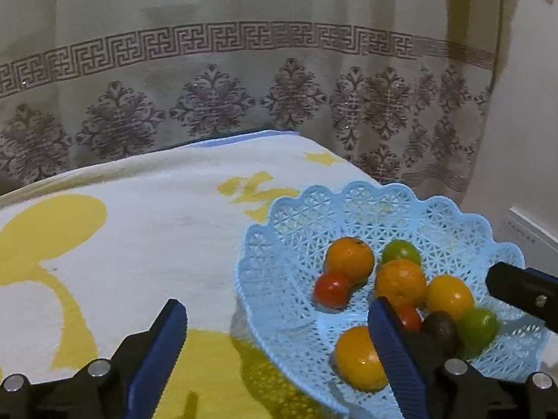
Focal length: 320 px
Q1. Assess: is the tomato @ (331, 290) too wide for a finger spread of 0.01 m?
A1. yes

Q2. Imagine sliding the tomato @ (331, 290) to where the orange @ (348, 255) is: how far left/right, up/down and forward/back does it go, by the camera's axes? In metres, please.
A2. right 0.015, up 0.023, forward 0.015

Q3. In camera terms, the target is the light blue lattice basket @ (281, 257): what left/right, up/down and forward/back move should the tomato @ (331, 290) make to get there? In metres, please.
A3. left 0.034, up 0.021, forward 0.016

